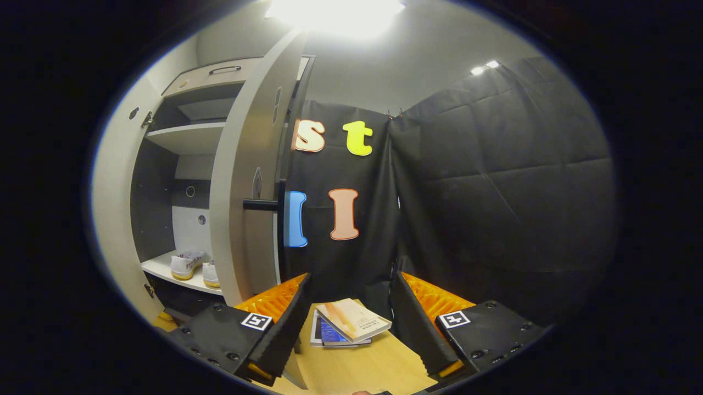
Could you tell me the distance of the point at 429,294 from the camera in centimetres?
9.5

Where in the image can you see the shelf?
(165,271)

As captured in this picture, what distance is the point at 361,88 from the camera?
1087mm

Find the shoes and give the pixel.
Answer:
[192, 266]

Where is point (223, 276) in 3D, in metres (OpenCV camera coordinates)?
(-0.085, 0.056, 0.082)

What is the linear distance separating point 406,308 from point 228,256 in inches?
4.86

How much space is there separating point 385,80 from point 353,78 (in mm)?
282

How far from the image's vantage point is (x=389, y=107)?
3.846ft

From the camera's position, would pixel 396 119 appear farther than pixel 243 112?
Yes

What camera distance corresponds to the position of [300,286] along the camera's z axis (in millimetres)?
118

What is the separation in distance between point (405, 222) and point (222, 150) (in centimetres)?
100.0

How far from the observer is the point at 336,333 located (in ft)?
1.541

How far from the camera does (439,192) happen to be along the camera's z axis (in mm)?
719

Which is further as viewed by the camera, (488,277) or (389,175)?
(389,175)

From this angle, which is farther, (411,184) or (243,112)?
(411,184)

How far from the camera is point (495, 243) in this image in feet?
1.495

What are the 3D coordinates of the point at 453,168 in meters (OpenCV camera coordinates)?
(0.427, -0.157, 0.644)

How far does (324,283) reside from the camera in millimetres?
903

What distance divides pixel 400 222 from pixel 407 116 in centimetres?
76.5
